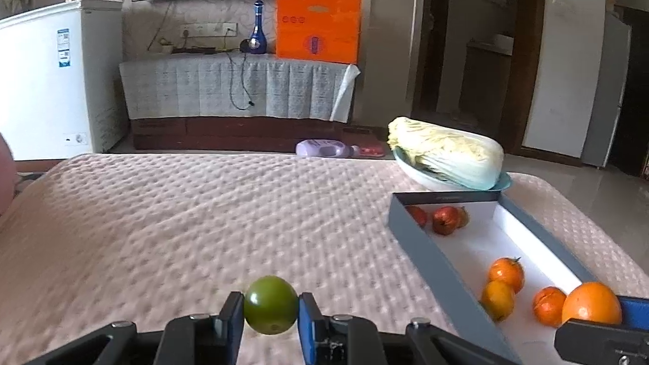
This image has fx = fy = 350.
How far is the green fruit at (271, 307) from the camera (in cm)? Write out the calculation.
Actual size ~ 2.6 cm
Edge pixels: (271, 275), (271, 334)
Apparent size = 334 - 275 = 59 px
Distance from the camera = focal length * actual size / apparent size = 350 * 2.6 / 59 = 15.4 cm
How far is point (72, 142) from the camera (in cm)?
159.3
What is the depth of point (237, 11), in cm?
183.2
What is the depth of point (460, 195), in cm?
39.3
